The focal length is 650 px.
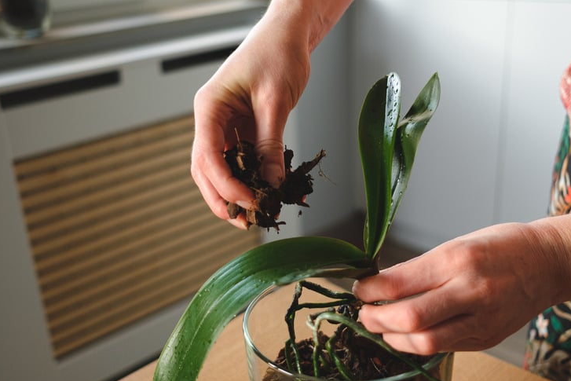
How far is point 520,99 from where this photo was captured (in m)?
2.25

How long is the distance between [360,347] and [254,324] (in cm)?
10

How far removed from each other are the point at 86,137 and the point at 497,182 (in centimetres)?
146

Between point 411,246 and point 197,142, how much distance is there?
7.17 ft

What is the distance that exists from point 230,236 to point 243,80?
150 centimetres

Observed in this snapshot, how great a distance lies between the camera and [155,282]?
6.54 feet

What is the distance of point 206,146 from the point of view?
0.67 metres

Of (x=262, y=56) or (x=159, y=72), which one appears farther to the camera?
(x=159, y=72)

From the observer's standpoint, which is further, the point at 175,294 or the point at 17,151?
the point at 175,294

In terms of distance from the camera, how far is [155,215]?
1940 mm

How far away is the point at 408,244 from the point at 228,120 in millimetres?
2134

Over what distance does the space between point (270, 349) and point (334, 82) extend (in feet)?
7.14

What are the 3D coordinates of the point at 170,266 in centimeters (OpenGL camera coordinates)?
(-36, -24, -203)

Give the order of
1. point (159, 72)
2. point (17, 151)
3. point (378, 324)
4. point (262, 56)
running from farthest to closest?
point (159, 72) > point (17, 151) > point (262, 56) > point (378, 324)

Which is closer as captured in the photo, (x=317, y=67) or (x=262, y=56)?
(x=262, y=56)

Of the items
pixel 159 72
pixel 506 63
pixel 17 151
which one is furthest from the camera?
pixel 506 63

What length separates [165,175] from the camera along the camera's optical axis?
1.94 m

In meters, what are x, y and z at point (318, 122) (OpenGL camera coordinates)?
(0.13, 0.28, -2.68)

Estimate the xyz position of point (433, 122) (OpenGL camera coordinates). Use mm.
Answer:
(567, 261, -2514)

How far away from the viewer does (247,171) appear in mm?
662

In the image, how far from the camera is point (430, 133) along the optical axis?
2546mm

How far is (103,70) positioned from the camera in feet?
5.68

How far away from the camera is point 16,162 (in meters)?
1.61
